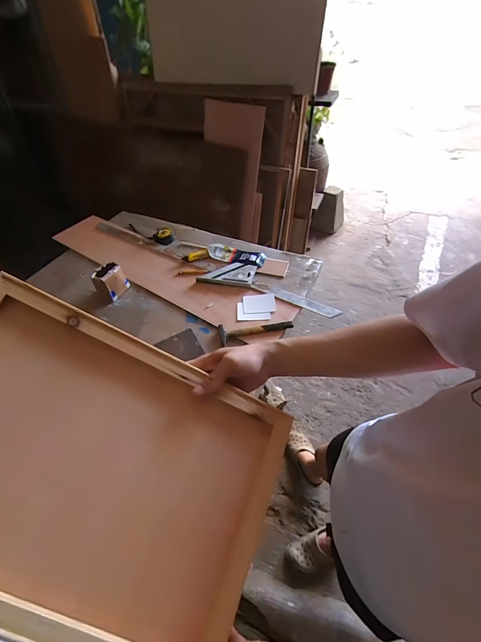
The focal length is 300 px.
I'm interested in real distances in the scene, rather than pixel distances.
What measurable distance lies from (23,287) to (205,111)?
1475mm

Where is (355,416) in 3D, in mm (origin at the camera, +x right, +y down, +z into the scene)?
(560, 463, 1437)

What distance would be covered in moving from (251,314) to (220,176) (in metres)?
1.12

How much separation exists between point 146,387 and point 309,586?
3.681 ft

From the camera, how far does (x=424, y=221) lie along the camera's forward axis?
95.60 inches

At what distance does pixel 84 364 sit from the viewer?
1.264 feet

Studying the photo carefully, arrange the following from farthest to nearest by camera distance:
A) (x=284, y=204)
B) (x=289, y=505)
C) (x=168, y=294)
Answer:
1. (x=284, y=204)
2. (x=289, y=505)
3. (x=168, y=294)

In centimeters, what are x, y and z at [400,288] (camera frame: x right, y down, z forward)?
(105.4, -21.5, 195.1)

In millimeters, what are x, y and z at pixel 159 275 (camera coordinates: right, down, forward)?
(-279, -156, 1021)

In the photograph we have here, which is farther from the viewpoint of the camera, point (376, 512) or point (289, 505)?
point (289, 505)

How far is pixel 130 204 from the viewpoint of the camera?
196.7cm

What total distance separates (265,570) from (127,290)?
110.5 cm

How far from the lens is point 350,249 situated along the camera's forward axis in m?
2.23

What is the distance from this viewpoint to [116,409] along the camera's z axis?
0.38 meters

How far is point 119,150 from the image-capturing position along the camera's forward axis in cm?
162.5

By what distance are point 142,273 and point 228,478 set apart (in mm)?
831

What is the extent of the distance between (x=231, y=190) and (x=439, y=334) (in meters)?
1.58

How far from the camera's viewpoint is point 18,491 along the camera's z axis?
0.31 metres

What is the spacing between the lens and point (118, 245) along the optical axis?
113.2 cm

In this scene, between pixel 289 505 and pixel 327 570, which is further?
pixel 289 505

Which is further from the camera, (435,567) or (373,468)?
(373,468)

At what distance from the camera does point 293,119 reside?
1.60 meters

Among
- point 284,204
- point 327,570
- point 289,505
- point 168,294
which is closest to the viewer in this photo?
point 168,294
